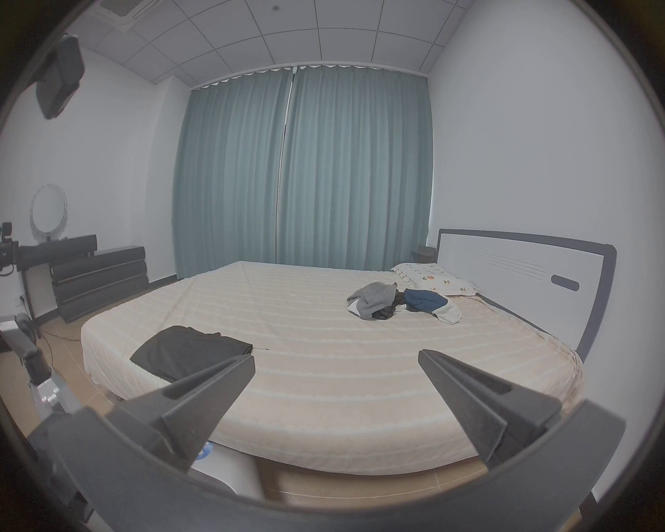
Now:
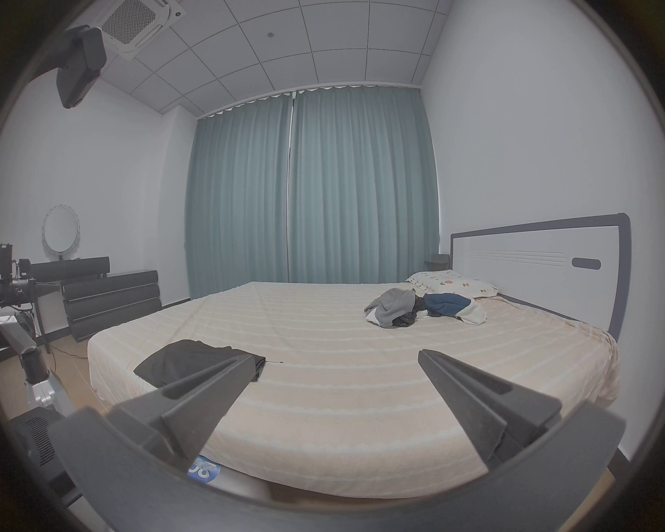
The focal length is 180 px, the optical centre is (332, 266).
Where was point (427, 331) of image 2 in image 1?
[403, 326]
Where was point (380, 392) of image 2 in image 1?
[354, 382]
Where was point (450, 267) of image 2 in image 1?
[435, 261]
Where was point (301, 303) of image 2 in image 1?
[287, 287]
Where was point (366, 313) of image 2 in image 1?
[348, 303]
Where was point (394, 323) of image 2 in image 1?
[373, 316]
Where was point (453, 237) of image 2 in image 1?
[441, 232]
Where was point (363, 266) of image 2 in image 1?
[350, 251]
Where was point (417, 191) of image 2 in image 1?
[411, 181]
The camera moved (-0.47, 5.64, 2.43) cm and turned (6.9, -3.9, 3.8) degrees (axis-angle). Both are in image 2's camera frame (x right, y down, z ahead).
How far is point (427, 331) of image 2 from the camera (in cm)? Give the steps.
Same point in image 1: (403, 326)
Lens distortion: too large to triangulate
Estimated depth ≈ 60.2 cm
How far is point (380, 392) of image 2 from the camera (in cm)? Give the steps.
Same point in image 1: (354, 382)
Lens distortion: too large to triangulate
Estimated depth ≈ 33.5 cm
